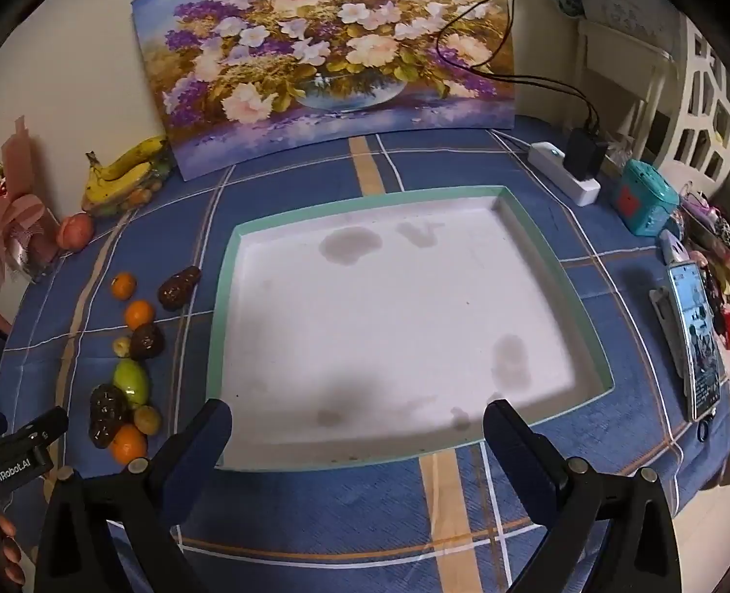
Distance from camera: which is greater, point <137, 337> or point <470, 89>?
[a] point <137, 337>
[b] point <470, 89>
b
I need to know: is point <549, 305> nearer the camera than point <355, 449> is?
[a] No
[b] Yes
a
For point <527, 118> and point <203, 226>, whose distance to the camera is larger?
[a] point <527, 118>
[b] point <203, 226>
a
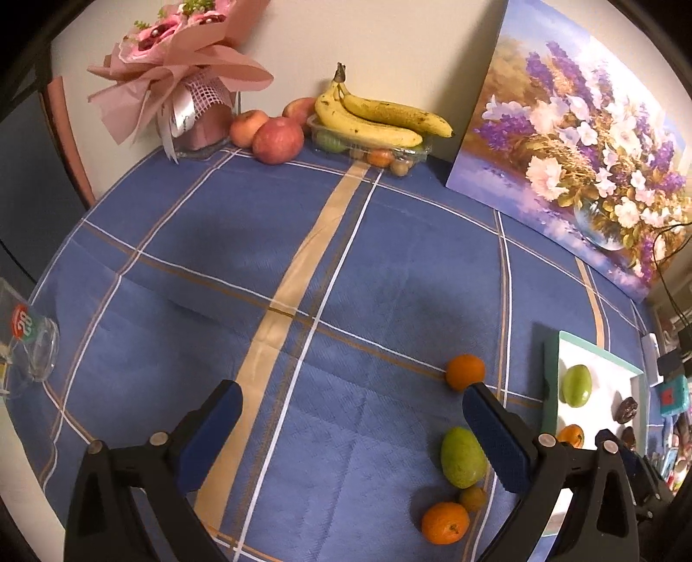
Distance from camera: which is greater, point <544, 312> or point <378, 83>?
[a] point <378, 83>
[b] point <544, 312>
a
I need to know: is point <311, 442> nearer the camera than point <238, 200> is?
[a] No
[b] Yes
b
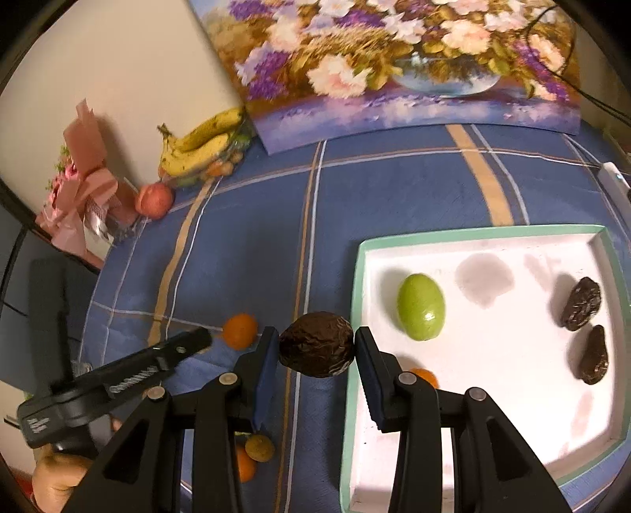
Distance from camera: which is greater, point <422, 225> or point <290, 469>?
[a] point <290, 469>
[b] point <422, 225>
b
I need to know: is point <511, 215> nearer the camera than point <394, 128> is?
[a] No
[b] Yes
b
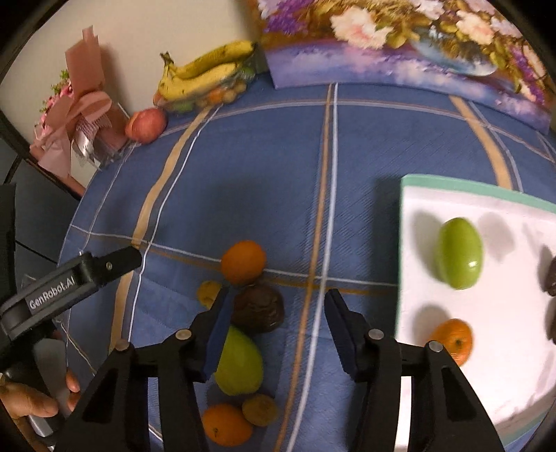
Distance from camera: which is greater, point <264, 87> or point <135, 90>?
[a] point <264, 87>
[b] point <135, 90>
b
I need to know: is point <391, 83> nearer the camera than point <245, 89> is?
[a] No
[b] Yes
b
